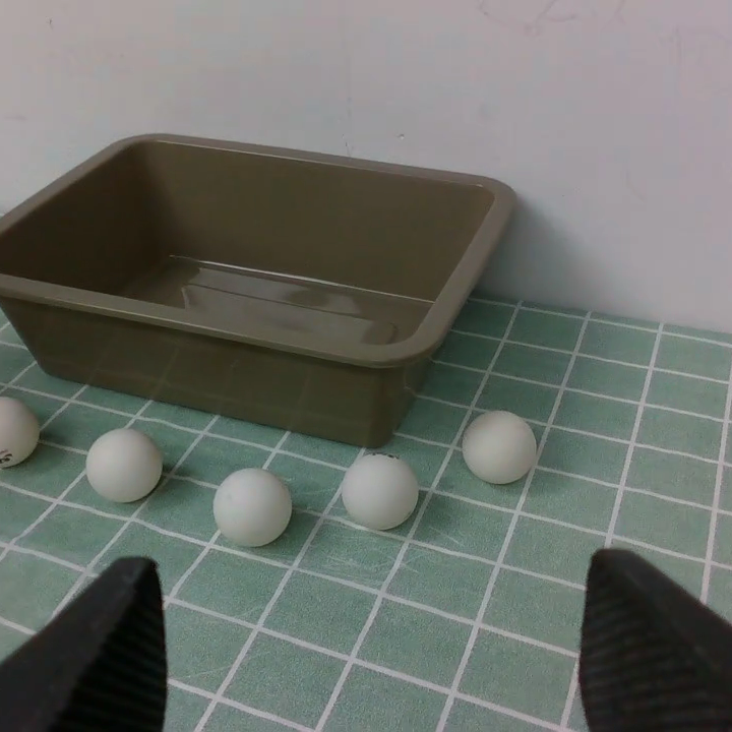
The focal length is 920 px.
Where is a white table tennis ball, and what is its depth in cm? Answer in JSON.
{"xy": [499, 445], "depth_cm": 49.3}
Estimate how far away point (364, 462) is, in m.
0.475
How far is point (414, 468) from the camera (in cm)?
52.7
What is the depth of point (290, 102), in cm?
65.2
